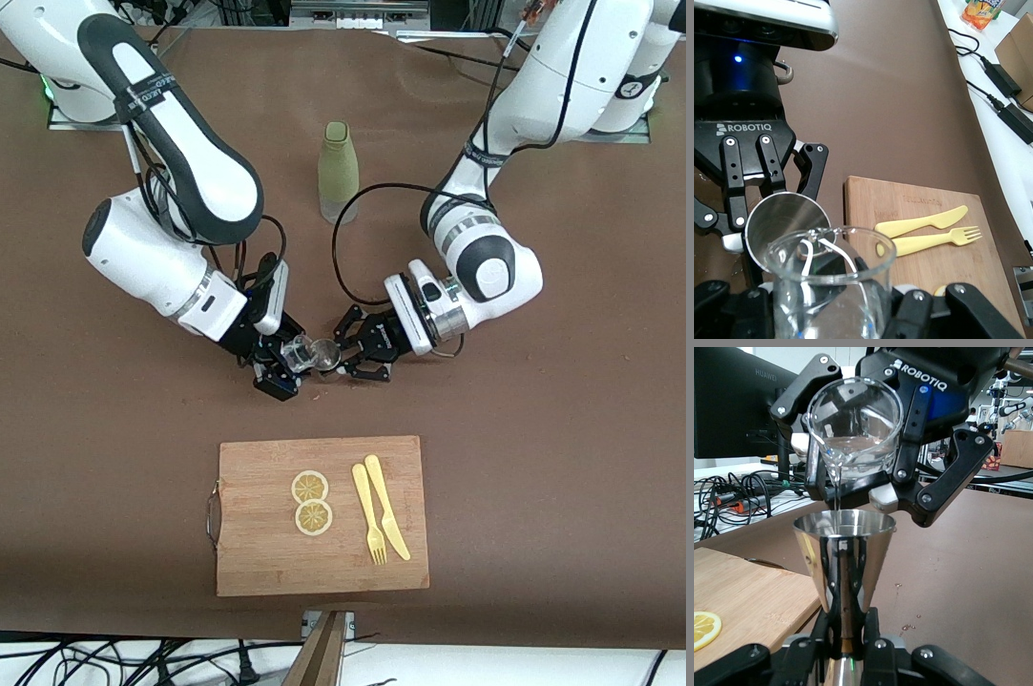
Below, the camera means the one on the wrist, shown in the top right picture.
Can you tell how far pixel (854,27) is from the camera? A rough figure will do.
~64 centimeters.
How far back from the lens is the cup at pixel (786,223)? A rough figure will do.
~19 centimeters.
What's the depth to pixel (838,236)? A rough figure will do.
~15 centimeters.
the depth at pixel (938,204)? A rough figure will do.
~42 centimeters.
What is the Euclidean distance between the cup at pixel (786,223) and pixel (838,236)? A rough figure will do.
~5 centimeters.
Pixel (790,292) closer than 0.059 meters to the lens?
No.
